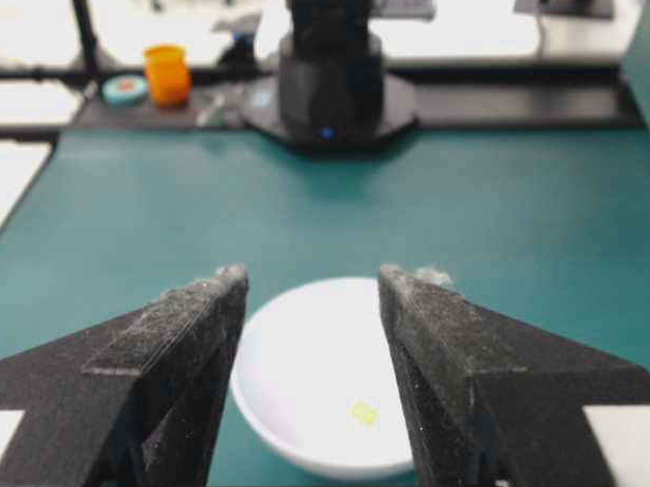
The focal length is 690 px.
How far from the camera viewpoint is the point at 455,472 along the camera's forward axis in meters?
0.113

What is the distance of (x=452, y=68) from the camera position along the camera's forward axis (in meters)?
0.921

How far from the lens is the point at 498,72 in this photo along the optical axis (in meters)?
0.913

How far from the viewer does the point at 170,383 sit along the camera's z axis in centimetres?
9.9

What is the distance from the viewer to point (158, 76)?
83.7 centimetres

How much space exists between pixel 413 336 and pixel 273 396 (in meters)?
0.317

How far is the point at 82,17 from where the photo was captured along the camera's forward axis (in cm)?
90.4

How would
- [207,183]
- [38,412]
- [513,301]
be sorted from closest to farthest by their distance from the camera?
[38,412] < [513,301] < [207,183]

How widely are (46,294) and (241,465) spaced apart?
23.7cm

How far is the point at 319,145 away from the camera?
743mm

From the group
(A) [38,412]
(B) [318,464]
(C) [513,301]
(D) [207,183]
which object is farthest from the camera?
(D) [207,183]

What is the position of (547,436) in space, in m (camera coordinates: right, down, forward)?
(0.025, 0.021, 0.076)

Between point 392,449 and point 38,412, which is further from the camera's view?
point 392,449

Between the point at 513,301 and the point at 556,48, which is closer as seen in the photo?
the point at 513,301

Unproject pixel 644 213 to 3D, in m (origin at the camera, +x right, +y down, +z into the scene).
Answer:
(0.298, -0.028, 0.645)

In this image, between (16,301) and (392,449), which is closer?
(392,449)

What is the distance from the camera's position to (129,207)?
661 mm

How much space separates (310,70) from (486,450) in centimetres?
69.5

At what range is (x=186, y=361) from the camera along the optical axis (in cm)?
10.6

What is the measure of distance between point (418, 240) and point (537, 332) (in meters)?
0.516

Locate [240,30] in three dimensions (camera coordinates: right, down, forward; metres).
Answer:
(-0.125, -0.315, 1.023)

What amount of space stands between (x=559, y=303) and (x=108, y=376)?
1.657 ft

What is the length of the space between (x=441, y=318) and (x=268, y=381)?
33.1cm
